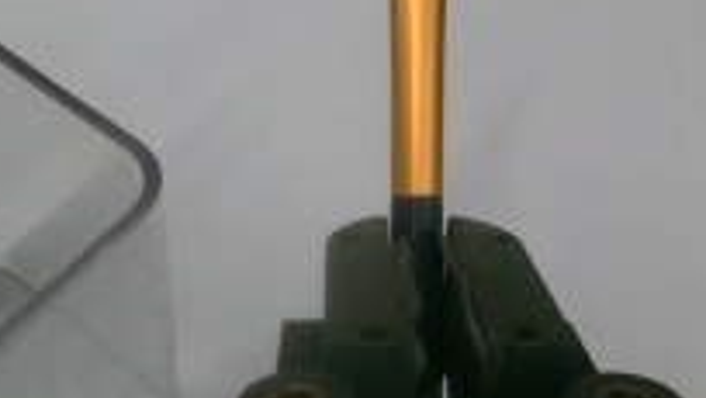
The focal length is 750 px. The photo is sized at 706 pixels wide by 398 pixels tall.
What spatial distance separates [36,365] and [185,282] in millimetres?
90

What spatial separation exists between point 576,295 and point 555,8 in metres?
0.107

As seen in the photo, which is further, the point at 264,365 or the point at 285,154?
the point at 285,154

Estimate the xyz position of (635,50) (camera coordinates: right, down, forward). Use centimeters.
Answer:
(9.1, -4.8, 24.5)

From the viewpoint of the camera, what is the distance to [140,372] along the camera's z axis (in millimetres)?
119

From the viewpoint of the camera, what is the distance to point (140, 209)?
0.277ft

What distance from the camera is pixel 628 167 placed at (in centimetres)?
21.7

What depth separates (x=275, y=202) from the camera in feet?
0.621

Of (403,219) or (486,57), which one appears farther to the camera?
(486,57)

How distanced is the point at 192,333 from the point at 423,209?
0.091 m

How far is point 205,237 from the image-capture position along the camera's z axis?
180 mm

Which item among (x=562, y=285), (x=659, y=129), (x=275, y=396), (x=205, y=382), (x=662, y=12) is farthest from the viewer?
(x=662, y=12)

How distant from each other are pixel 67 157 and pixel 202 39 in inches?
4.76

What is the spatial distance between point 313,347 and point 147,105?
5.28 inches

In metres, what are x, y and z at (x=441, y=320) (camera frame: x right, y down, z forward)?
(0.011, 0.015, 0.090)

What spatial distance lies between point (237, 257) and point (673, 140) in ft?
0.447

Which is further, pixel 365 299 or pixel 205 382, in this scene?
pixel 205 382

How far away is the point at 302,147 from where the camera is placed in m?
0.201

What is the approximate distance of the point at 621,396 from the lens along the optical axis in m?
0.069

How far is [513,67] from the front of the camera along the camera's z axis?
23.1 centimetres

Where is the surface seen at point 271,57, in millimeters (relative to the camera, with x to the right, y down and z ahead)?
(-23, -40, 217)

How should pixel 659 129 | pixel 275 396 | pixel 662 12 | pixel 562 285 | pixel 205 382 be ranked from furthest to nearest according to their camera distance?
pixel 662 12, pixel 659 129, pixel 562 285, pixel 205 382, pixel 275 396

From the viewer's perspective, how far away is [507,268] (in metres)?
0.086
